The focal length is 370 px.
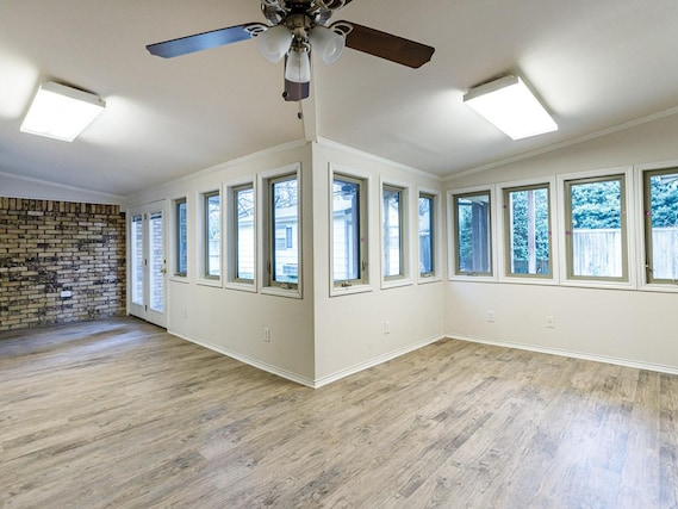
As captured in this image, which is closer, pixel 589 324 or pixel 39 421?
pixel 39 421

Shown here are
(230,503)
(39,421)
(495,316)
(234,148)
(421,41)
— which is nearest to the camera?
(230,503)

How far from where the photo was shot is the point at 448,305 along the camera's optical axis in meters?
5.04

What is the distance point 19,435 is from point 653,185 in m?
5.77

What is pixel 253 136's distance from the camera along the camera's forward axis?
11.2 ft

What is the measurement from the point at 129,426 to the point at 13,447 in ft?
2.08

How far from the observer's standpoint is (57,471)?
2092mm

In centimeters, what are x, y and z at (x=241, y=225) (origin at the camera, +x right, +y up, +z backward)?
(-113, 33, -428)

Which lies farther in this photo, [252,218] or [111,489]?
[252,218]

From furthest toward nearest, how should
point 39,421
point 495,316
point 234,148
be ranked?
1. point 495,316
2. point 234,148
3. point 39,421

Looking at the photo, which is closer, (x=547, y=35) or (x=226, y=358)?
(x=547, y=35)

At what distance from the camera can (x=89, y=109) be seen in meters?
2.92

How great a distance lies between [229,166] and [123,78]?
1736 mm

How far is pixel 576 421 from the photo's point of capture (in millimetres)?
2591

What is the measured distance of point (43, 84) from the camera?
2.57m

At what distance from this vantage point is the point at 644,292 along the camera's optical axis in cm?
369

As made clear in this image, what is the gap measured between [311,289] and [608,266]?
3209 mm

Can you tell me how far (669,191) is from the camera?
3601 millimetres

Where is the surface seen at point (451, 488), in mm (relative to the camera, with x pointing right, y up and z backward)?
(582, -1213, -1906)

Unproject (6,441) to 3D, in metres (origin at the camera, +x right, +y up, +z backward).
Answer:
(-2.16, -1.22, -2.42)

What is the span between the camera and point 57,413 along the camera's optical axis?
2831mm

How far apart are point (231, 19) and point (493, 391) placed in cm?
330

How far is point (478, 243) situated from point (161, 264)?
475cm
